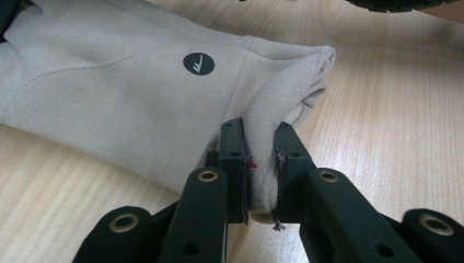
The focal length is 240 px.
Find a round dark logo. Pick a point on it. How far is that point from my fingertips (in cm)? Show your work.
Where the fingertips would meet: at (252, 147), depth ≈ 11.4 cm
Round dark logo: at (198, 63), depth ≈ 15.3 cm
Ahead = object depth − fingertip depth = 15.3 − 11.4 = 3.9 cm
Right of the fingertips ≈ -3.1 cm
Down from the fingertips ≈ -5.2 cm
Straight-line distance = √(ahead² + right² + down²) = √(3.9² + (-3.1)² + (-5.2)²) = 7.2 cm
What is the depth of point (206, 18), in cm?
19.1
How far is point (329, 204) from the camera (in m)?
0.060
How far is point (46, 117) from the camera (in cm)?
12.0
